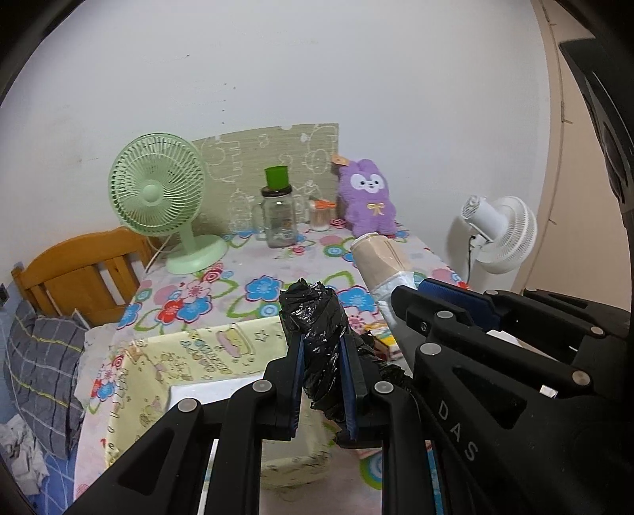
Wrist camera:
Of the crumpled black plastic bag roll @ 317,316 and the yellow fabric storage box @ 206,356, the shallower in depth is the crumpled black plastic bag roll.
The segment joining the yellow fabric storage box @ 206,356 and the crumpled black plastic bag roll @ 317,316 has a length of 7.6 in.
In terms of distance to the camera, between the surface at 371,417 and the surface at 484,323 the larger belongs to the surface at 484,323.
